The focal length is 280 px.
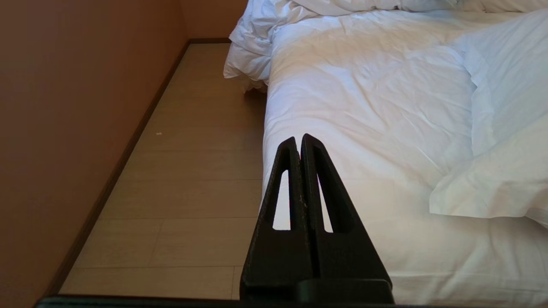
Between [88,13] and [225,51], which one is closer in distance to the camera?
[88,13]

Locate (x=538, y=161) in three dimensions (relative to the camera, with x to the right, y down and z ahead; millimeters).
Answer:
(313, 6, 321)

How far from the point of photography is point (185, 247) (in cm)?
105.2

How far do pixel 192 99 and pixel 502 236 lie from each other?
5.564 feet

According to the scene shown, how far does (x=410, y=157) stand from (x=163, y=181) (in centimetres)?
110.2

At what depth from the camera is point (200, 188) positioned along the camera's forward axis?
125.6cm

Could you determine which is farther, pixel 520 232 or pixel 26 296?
pixel 26 296

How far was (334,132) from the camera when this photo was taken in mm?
571

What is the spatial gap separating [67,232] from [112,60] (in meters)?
0.79

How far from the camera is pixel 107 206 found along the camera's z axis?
118.9 centimetres

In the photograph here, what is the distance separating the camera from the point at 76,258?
1.03 meters

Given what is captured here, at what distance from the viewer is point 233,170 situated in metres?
1.33

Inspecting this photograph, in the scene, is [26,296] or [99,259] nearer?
[26,296]

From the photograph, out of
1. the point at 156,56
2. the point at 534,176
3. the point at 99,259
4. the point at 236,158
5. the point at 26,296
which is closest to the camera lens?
the point at 534,176

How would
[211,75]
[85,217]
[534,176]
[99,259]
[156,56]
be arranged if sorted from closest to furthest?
[534,176] → [99,259] → [85,217] → [156,56] → [211,75]

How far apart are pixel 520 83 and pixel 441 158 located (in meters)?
0.19

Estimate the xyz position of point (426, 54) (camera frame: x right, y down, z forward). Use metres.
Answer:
(0.470, -0.316, 0.844)

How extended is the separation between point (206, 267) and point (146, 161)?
674 millimetres

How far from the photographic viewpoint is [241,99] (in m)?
1.77

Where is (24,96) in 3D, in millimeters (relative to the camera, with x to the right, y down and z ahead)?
(-760, -185, 834)

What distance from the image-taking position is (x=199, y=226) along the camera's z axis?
3.656ft

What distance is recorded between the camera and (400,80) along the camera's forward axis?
0.72 meters

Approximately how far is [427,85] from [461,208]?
0.46 meters
